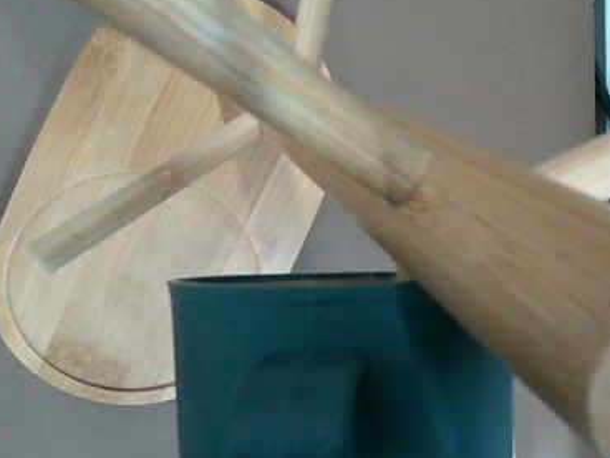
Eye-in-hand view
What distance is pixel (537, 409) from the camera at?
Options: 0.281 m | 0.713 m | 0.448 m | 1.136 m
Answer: 0.448 m
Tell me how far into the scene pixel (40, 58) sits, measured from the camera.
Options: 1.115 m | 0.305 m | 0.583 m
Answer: 0.305 m
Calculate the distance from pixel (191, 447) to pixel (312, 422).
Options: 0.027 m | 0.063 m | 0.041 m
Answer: 0.041 m
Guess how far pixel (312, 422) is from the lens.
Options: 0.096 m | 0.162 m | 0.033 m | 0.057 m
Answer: 0.096 m
